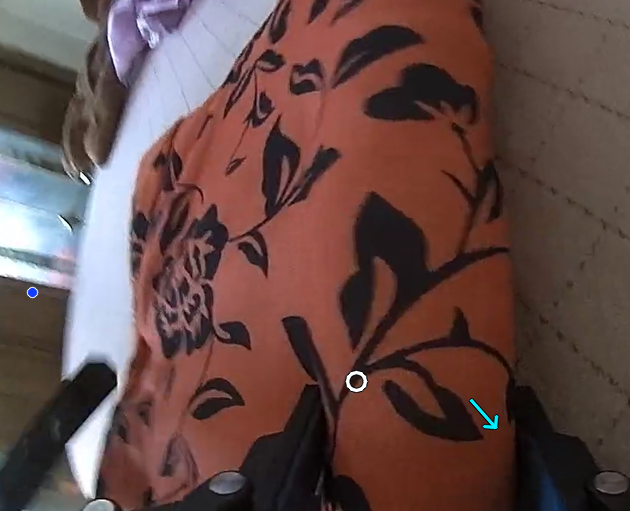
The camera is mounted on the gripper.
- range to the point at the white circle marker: 3.9 inches
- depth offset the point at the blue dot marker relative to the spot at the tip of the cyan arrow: 39.4 inches
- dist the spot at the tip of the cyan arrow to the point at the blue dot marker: 51.4 inches
